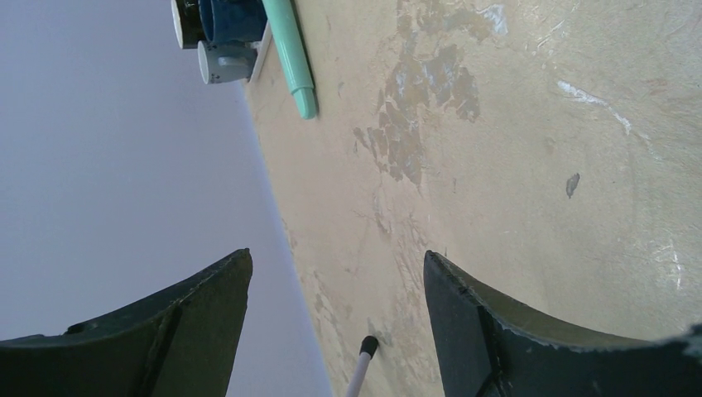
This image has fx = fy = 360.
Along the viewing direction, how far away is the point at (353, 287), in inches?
18.7 inches.
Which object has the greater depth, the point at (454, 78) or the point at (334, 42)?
The point at (334, 42).
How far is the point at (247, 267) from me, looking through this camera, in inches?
5.5 inches.
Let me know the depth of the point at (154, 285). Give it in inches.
24.0 inches.
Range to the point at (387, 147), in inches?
13.5 inches.
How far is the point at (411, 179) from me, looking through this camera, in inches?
12.7 inches.
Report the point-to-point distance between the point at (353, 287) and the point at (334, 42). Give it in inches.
11.9 inches.
